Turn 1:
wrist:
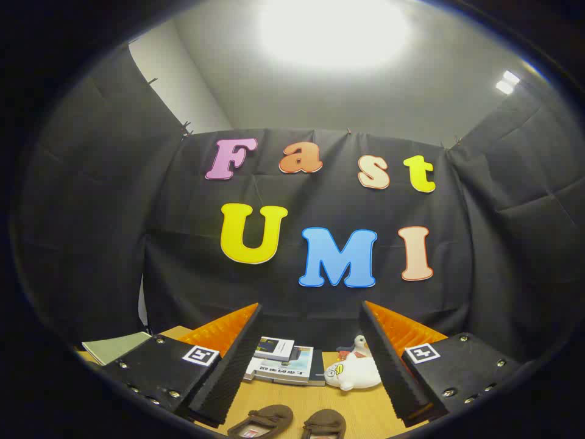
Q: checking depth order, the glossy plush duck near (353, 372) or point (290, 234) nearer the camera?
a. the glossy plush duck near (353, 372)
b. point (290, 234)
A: a. the glossy plush duck near (353, 372)
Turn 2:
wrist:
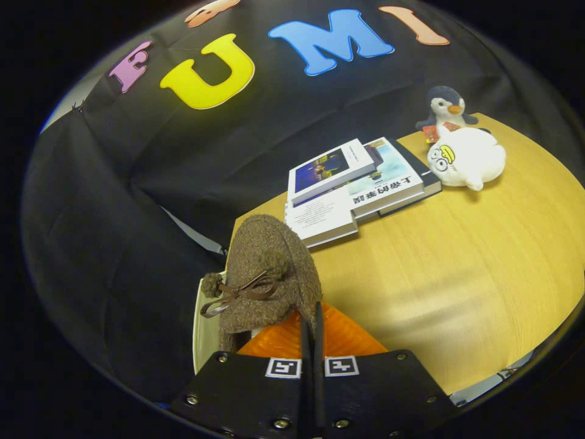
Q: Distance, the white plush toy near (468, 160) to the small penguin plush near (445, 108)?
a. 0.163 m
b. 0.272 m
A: a. 0.163 m
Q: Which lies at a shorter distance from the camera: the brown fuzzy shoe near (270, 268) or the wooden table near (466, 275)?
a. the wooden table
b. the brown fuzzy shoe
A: b. the brown fuzzy shoe
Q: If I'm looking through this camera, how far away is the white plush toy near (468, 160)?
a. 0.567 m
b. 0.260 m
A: b. 0.260 m
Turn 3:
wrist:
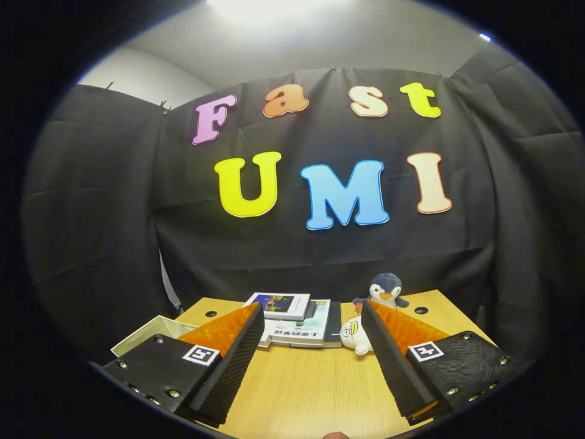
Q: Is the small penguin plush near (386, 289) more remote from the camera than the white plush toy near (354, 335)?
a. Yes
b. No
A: a. Yes
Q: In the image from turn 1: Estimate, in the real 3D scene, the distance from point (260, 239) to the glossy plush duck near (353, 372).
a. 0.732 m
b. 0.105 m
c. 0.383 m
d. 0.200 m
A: a. 0.732 m
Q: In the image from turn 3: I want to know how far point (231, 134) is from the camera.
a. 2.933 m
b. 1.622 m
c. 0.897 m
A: c. 0.897 m
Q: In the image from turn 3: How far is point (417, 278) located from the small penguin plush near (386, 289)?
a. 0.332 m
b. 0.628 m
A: a. 0.332 m
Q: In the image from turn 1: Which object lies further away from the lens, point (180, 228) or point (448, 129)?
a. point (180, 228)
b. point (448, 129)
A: b. point (448, 129)
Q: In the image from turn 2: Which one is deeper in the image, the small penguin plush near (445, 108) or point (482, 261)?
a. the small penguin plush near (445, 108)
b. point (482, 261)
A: a. the small penguin plush near (445, 108)
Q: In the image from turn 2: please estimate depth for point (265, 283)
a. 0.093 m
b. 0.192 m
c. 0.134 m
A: c. 0.134 m
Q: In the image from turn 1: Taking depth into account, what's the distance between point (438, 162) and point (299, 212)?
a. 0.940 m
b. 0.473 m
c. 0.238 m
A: a. 0.940 m
